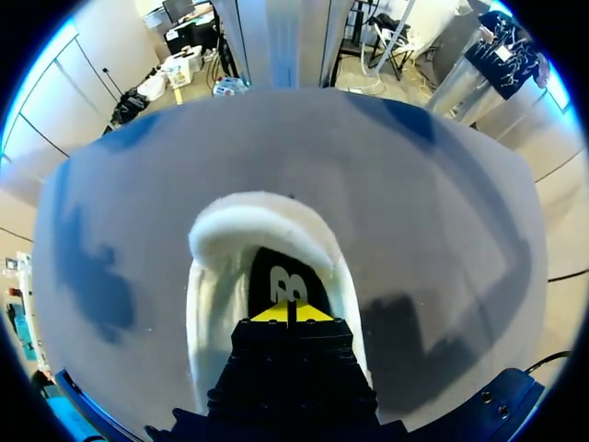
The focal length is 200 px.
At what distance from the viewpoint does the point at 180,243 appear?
17.1 cm

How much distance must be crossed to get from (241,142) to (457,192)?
28.2 centimetres

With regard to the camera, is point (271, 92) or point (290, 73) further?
point (290, 73)

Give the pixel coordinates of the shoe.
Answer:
(211, 295)

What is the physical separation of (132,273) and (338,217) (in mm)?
235

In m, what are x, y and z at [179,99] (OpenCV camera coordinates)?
(-1.014, -1.128, 1.256)

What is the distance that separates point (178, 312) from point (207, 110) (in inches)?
9.89

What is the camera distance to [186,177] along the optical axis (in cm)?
18.8

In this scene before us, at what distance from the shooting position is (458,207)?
183 mm

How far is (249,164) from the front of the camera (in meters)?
0.191

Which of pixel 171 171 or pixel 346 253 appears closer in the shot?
pixel 346 253

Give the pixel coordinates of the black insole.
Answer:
[276, 271]

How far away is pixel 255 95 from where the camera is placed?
21.9 centimetres

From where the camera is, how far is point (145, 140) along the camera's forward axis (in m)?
0.205

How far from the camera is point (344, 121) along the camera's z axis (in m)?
0.208

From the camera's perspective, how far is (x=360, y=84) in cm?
128.2

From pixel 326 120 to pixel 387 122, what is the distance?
0.086m

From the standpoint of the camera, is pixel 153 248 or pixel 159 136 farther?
pixel 159 136

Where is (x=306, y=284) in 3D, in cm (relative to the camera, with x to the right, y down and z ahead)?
(0.9, 3.9, 12.4)
